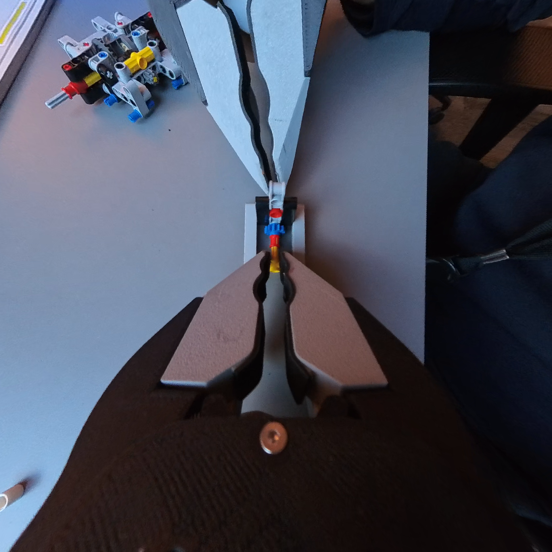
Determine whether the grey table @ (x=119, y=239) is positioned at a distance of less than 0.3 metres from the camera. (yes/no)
yes
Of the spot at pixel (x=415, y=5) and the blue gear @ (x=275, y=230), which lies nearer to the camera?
blue gear @ (x=275, y=230)
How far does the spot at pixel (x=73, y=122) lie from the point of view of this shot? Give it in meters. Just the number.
0.182
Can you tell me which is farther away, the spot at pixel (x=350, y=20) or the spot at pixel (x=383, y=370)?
spot at pixel (x=350, y=20)
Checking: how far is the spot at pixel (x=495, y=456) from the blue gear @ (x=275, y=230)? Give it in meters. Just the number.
0.300
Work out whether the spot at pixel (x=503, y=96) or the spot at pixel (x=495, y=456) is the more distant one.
spot at pixel (x=503, y=96)
